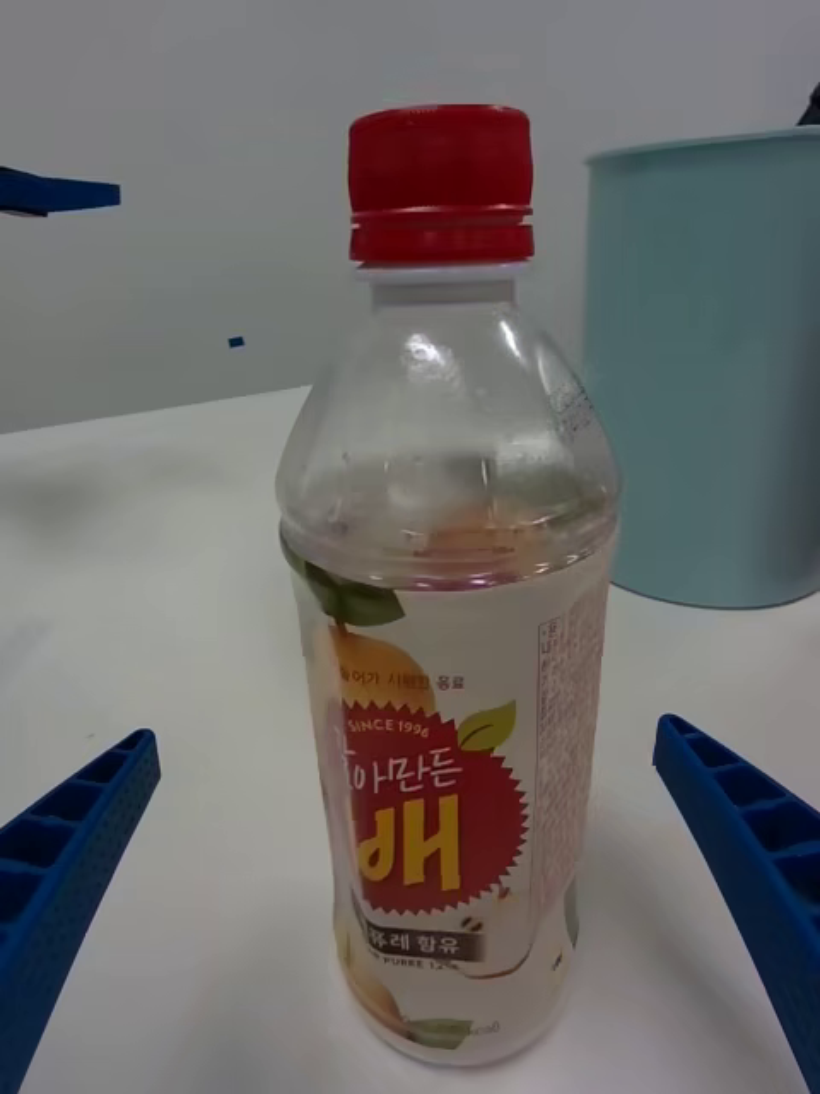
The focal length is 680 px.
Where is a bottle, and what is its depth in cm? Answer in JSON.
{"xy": [448, 597], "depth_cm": 11.0}
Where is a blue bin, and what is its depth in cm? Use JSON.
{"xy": [709, 368], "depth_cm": 30.9}
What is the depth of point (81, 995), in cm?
18.9
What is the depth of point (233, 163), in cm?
123.2
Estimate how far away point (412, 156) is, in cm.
10.0
